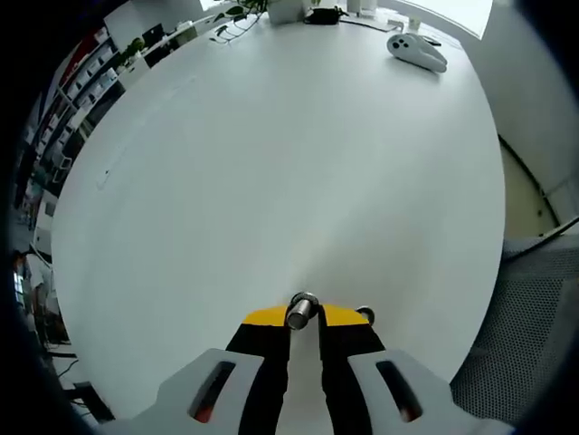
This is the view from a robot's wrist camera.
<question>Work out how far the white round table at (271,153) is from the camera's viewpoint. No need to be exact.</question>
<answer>18 centimetres</answer>
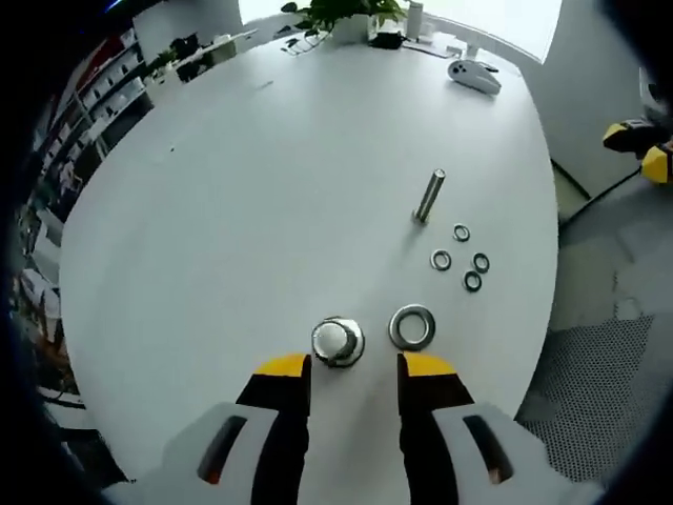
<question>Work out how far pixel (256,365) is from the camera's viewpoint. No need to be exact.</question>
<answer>15 centimetres</answer>
